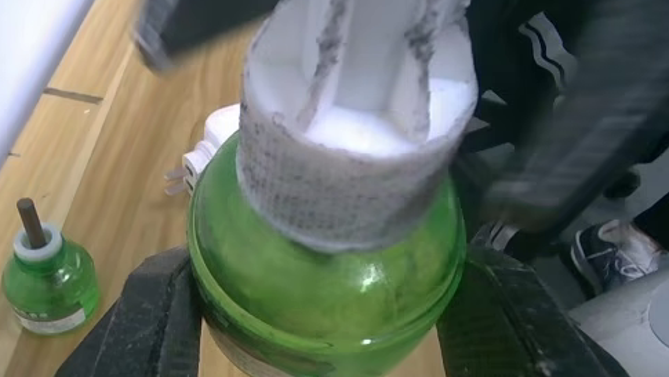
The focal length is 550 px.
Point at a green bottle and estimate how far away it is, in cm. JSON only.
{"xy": [309, 322], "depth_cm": 6.7}
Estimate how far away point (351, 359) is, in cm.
7.2
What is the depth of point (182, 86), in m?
0.427
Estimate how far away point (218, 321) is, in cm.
7.7
